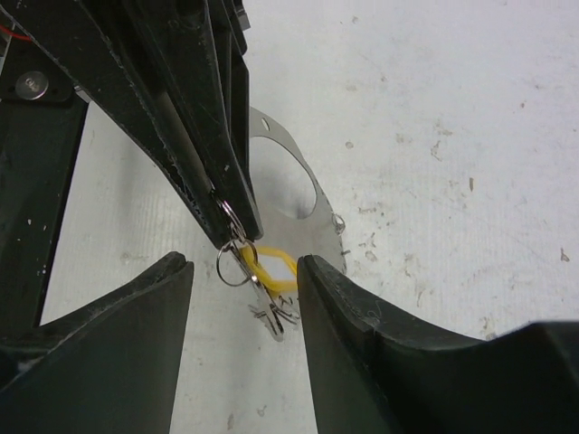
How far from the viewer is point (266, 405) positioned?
11.44 inches

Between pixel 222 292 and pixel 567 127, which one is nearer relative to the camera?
pixel 222 292

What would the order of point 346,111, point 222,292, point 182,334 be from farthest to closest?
1. point 346,111
2. point 222,292
3. point 182,334

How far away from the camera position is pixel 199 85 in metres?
0.115

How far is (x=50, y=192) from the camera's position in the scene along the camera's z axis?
0.317m

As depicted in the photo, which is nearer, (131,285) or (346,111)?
(131,285)

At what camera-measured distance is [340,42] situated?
0.384 m

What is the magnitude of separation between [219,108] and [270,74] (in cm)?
26.8

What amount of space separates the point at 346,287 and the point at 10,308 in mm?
302

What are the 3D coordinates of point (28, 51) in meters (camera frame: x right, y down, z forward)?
(-0.245, -0.156, 0.343)

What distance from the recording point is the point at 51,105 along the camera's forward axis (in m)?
0.336

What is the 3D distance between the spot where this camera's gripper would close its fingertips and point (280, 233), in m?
0.173

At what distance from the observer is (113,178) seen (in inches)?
12.86

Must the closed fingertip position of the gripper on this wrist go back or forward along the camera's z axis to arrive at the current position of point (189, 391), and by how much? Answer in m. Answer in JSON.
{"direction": "forward", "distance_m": 0.139}

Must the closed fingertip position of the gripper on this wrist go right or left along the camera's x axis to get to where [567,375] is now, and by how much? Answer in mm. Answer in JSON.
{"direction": "right", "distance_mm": 40}

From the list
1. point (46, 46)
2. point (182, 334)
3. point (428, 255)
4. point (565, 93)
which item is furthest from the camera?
point (565, 93)

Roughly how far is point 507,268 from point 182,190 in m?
0.302

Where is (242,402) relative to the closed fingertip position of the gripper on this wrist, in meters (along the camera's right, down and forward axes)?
(-0.018, 0.120, 0.141)

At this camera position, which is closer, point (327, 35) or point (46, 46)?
point (46, 46)

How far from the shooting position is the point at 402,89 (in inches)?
14.79

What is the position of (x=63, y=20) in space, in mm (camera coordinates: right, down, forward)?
(-60, -52, 98)

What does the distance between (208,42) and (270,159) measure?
0.767ft

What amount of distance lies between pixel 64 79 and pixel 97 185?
110 mm

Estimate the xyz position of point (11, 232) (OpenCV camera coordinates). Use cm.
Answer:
(-23.2, 1.3, 30.4)

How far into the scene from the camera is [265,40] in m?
0.378

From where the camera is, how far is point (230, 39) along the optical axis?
147 millimetres

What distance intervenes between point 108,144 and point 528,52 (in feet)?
1.335
